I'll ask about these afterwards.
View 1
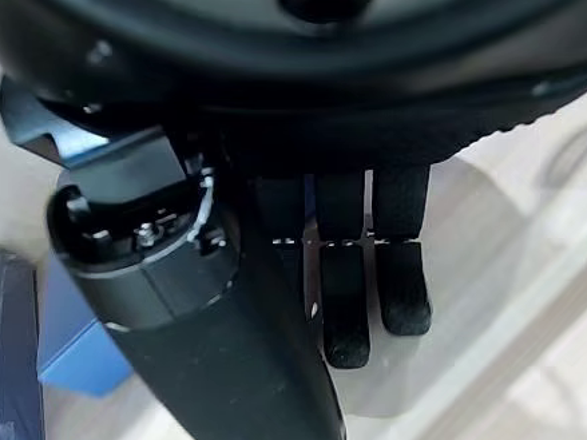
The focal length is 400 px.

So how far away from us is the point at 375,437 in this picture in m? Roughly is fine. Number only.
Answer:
0.13
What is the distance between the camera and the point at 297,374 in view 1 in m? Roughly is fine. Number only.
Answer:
0.07
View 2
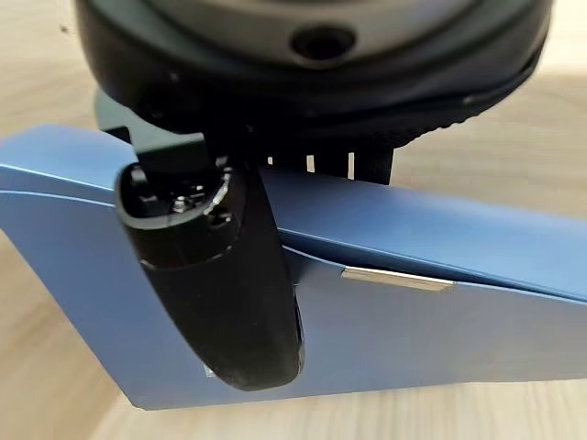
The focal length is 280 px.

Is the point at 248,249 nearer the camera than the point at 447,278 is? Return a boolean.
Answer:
true
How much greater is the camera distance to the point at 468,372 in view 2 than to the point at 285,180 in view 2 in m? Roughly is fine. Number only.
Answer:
0.04
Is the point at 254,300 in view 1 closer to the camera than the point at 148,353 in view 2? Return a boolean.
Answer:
true
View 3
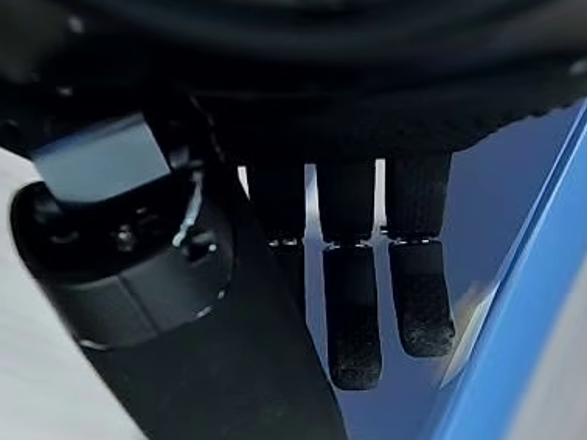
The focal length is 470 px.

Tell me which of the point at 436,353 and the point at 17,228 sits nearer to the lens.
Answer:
point at 17,228
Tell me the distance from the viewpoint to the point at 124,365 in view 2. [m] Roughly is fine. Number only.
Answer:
0.16
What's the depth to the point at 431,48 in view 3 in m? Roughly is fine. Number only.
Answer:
0.05
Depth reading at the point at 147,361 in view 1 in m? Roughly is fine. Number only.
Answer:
0.06
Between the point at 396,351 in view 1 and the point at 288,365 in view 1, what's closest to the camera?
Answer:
point at 288,365 in view 1
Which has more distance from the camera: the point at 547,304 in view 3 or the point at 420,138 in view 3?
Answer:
point at 547,304 in view 3
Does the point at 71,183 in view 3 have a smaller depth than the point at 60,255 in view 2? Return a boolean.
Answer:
true
